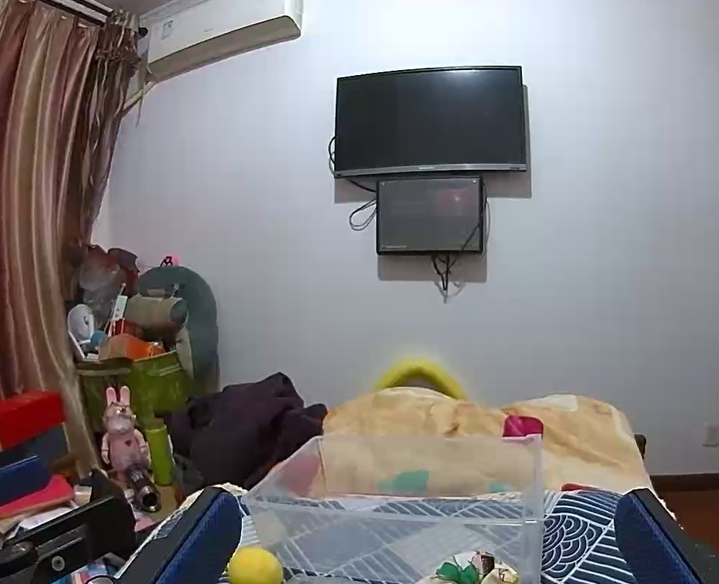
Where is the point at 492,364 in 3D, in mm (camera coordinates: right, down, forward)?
(506, 270, 1633)

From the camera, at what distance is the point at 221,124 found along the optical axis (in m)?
1.936

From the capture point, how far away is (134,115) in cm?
209.8

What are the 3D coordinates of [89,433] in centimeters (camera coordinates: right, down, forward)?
(-118.6, 53.4, 159.5)

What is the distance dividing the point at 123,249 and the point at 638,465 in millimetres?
2149

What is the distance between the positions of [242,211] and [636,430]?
6.215 feet

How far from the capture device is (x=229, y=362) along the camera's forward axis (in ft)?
6.403

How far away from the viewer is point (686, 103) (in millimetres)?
1358

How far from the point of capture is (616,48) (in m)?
1.436

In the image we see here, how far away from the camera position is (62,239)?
1837 millimetres

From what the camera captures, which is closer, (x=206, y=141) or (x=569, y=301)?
(x=569, y=301)

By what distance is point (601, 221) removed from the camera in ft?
4.903

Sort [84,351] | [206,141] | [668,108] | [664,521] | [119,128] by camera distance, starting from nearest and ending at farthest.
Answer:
1. [664,521]
2. [668,108]
3. [84,351]
4. [206,141]
5. [119,128]

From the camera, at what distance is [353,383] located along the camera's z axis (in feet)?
5.890

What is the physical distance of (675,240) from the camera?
4.612ft

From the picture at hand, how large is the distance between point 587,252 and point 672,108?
2.474 feet

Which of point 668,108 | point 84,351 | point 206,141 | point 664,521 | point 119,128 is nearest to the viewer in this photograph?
point 664,521

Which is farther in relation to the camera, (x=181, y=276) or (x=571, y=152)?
(x=181, y=276)

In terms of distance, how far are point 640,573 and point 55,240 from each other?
225.0 cm

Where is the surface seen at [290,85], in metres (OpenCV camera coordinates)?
(-0.329, -0.928, 1.835)

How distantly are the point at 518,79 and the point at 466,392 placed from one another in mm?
1244

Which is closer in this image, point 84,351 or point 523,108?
point 523,108

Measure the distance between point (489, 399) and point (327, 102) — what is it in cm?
139.9
